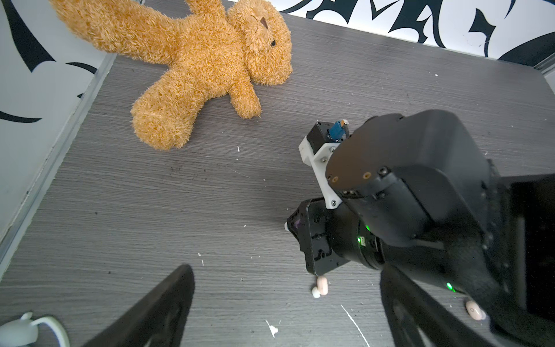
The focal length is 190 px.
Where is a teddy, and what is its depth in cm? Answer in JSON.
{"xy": [218, 49], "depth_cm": 30.7}
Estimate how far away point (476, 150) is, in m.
0.093
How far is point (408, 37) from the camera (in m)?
0.577
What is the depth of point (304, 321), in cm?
25.9
